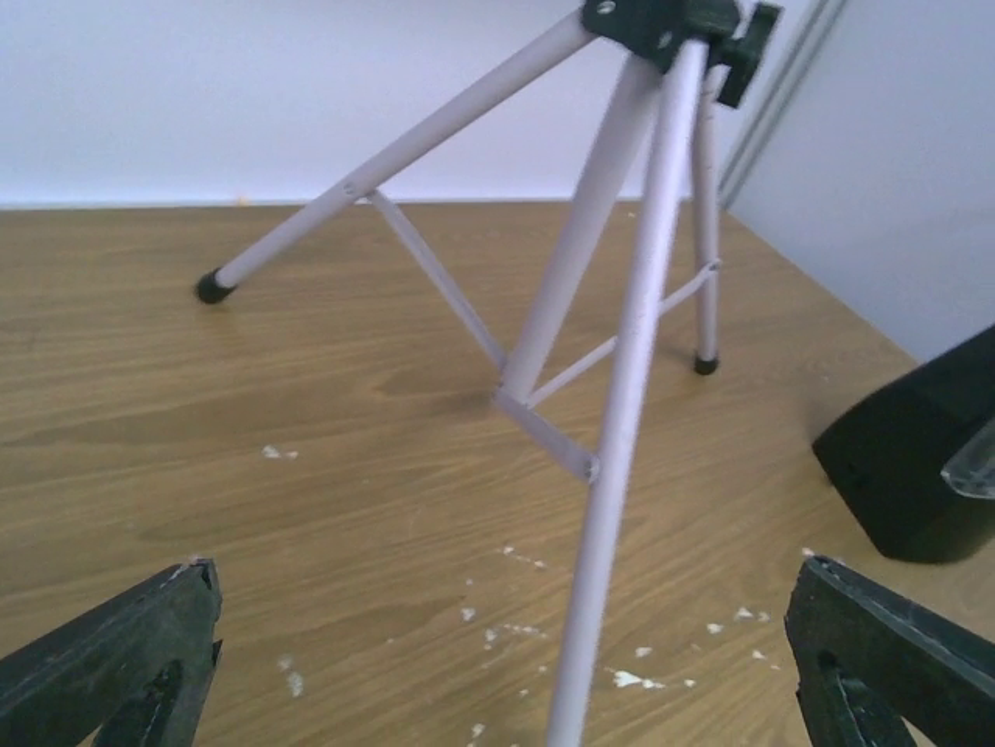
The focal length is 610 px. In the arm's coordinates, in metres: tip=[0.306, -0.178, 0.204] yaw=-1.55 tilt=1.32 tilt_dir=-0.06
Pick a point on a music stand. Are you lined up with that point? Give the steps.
Music stand: pixel (622, 358)
Spot straight below the gripper: below the image
Gap right in the image ≈ 0.054 m
Gap up in the image ≈ 0.117 m
Image right, in the arm's axes = (cos(yaw), sin(yaw)) = (cos(-1.55), sin(-1.55)) = (0.021, -1.000)
Image up, in the arm's axes = (-sin(yaw), cos(yaw)) = (1.000, 0.021)
Move = gap right * image right + gap up * image up = 0.054 * (0.021, -1.000) + 0.117 * (1.000, 0.021) = (0.118, -0.052) m
New position = tip + move = (0.306, -0.178) + (0.118, -0.052) = (0.424, -0.230) m
Length of the move = sqrt(0.118^2 + (-0.052)^2) = 0.129 m
Lined up (within 0.02 m)? 0.129 >= 0.02, so no
